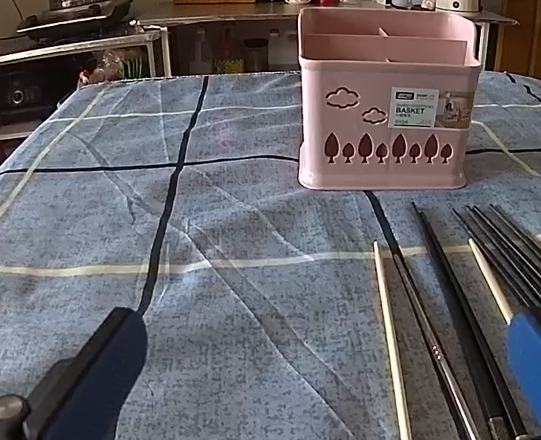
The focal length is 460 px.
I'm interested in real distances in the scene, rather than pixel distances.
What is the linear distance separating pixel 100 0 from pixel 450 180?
1343mm

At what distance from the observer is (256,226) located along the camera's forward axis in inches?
12.86

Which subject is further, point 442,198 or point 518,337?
point 442,198

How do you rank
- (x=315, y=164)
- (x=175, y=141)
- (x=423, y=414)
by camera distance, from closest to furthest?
1. (x=423, y=414)
2. (x=315, y=164)
3. (x=175, y=141)

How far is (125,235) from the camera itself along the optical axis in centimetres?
32.5

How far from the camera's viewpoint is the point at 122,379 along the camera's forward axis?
93mm

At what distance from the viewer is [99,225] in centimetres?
33.7

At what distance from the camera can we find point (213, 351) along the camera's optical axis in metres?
0.233

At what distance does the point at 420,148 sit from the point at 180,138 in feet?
0.794

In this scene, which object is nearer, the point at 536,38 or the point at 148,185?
the point at 148,185

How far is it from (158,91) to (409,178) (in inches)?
15.76

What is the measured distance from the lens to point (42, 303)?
26.7 cm

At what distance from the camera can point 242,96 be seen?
58.4 centimetres

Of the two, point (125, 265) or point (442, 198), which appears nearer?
point (125, 265)

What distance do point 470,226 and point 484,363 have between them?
13.2cm

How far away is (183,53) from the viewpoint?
1.526 m

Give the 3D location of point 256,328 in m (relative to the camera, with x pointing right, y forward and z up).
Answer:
(-0.008, 0.246, -0.059)

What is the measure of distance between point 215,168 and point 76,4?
3.915 feet

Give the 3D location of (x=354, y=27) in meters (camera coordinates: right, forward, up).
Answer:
(0.075, 0.388, 0.175)

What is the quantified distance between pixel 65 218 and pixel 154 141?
14.7 centimetres

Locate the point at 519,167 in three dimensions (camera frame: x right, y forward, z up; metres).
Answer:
(0.237, 0.390, 0.047)

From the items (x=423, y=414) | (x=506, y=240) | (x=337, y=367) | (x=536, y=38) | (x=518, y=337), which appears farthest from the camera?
(x=536, y=38)

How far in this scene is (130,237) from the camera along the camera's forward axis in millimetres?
323
